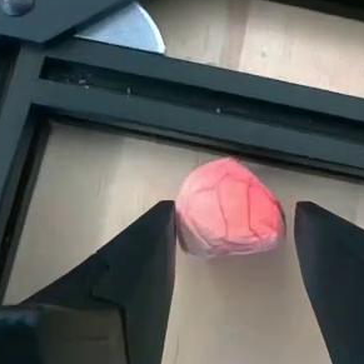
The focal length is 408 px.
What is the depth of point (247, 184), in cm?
10.8
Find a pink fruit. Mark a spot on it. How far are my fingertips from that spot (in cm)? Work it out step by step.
Where the fingertips would meet: at (247, 221), depth ≈ 10.9 cm
Pink fruit: at (229, 212), depth ≈ 10.5 cm
Ahead = object depth - fingertip depth = 10.5 - 10.9 = -0.4 cm
Right of the fingertips ≈ -0.5 cm
Down from the fingertips ≈ -0.3 cm
Total distance = √(ahead² + right² + down²) = √((-0.4)² + (-0.5)² + (-0.3)²) = 0.7 cm
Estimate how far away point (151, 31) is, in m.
0.111
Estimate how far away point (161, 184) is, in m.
0.123
